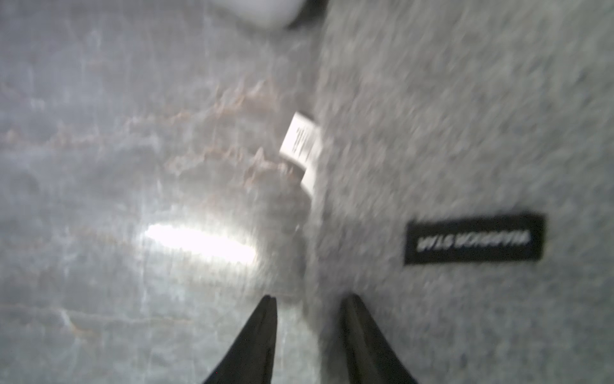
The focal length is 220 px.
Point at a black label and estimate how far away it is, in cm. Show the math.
Location: (504, 237)
Edges: (474, 217), (475, 261)
Apparent size = sqrt((475 - 474)**2 + (261 - 217)**2) = 44 px
Real size ~ 1.7 cm
Distance = focal length * real size / apparent size = 220 * 1.7 / 44 = 8.5 cm
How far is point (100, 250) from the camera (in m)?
0.116
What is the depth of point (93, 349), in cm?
12.2
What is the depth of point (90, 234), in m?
0.115
